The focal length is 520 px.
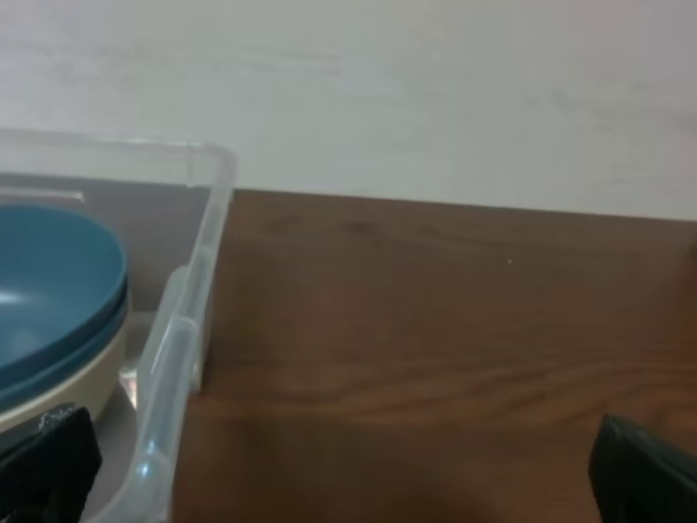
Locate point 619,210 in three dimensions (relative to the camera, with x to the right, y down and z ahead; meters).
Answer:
(0.343, -0.065, 0.663)

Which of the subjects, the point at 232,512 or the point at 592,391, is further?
the point at 592,391

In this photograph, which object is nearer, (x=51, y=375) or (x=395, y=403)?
(x=51, y=375)

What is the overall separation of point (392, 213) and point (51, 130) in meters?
0.387

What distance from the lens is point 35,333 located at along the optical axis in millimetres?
312

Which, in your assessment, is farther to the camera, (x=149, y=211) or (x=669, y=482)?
(x=149, y=211)

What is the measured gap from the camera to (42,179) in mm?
336

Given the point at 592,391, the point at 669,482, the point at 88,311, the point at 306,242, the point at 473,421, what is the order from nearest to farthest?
1. the point at 669,482
2. the point at 88,311
3. the point at 473,421
4. the point at 592,391
5. the point at 306,242

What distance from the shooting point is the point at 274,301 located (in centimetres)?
43.3

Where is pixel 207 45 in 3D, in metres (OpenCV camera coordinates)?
(-0.145, -0.221, 0.526)

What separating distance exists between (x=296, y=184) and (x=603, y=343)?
363 millimetres

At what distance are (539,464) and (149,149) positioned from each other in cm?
31.4

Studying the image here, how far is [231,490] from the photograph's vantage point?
27.9 cm

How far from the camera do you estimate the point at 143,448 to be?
13.5cm

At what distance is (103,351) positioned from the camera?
9.85 inches

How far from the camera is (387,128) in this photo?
586mm

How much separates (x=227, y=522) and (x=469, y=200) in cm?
48.0

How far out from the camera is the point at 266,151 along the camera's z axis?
1.933 ft

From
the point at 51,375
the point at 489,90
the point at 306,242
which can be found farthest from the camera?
the point at 489,90

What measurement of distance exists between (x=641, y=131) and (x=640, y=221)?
0.119m

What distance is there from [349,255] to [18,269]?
0.287 meters

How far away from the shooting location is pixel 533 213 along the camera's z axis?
2.136 feet

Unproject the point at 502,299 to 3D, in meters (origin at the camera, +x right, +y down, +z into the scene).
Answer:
(0.140, 0.035, 0.474)
